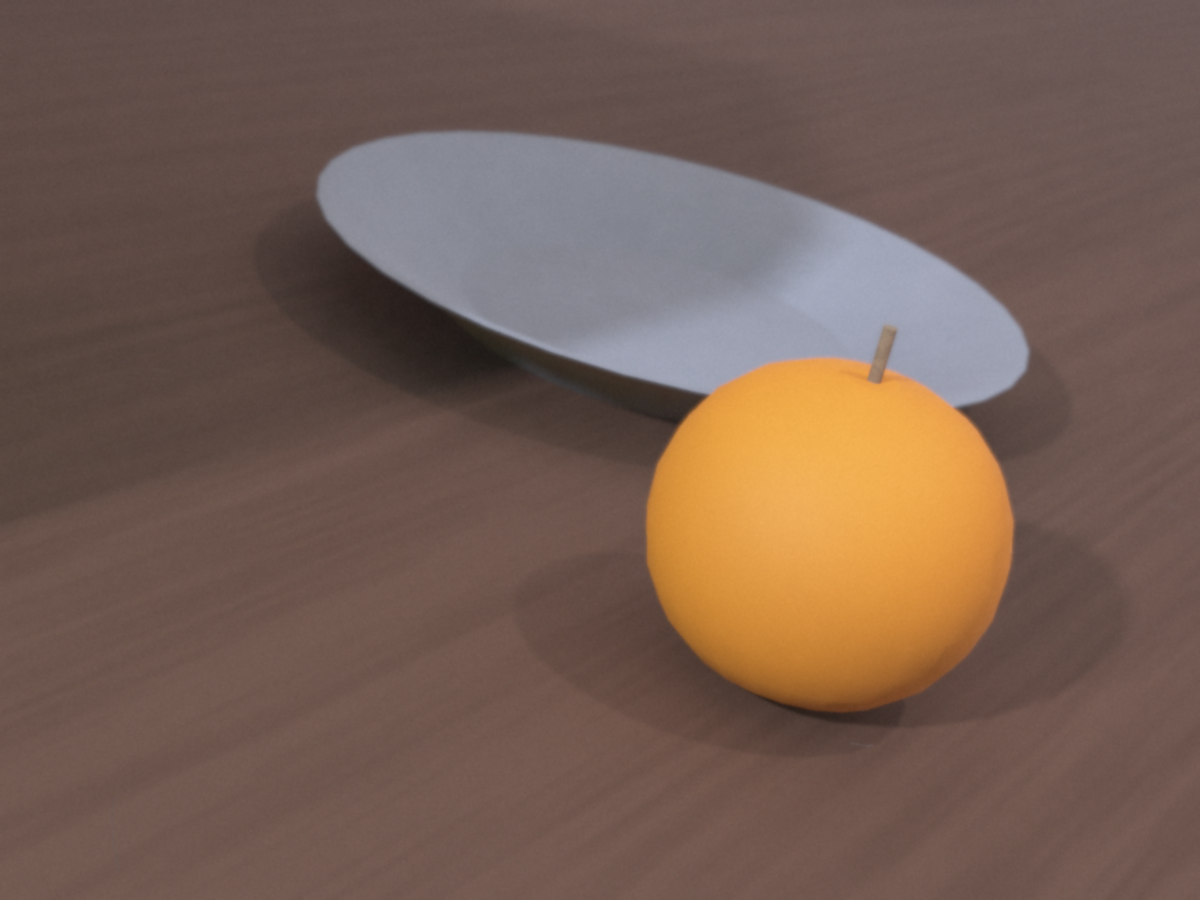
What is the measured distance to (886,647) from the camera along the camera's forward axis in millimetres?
334

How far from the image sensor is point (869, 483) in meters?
0.329

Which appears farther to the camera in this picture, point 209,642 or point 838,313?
point 838,313

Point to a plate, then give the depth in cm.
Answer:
(655, 269), 55.9 cm

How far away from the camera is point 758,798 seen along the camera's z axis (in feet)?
1.087

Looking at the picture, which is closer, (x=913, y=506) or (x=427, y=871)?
(x=427, y=871)

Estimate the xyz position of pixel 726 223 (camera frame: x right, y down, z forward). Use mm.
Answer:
(37, -66, 583)

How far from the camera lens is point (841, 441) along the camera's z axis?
1.091ft

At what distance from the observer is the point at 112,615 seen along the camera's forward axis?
0.337 metres

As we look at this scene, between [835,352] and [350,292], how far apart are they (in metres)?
0.128

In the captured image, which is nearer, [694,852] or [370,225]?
[694,852]

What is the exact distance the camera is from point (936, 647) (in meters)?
0.338

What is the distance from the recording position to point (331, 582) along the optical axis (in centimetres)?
36.4

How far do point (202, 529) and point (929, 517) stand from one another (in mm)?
134

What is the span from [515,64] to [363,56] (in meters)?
0.067

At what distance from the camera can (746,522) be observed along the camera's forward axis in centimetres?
33.2

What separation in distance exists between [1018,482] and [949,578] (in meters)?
0.160

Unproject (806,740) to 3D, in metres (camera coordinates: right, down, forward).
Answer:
(0.036, 0.051, 0.352)
